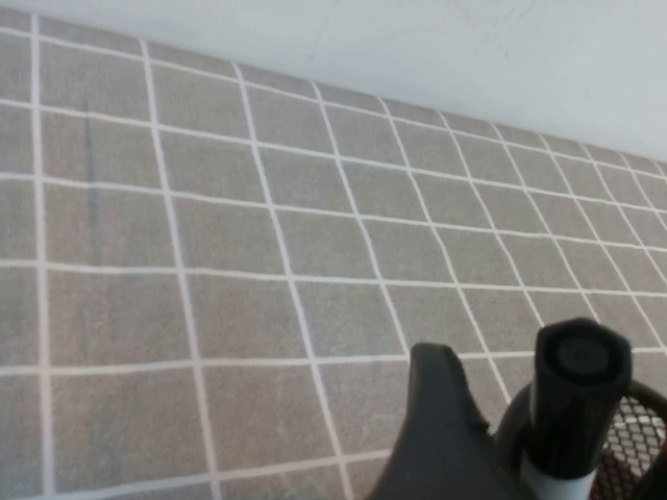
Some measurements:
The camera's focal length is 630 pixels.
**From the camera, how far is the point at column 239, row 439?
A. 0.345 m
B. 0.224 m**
B

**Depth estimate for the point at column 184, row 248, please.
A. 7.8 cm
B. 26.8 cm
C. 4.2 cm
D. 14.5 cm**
B

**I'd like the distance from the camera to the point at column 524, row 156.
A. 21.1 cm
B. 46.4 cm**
B

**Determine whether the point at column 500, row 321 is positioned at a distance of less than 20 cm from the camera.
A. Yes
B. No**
B

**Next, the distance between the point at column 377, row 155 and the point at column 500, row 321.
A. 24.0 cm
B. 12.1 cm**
B

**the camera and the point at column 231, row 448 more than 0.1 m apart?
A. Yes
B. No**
A

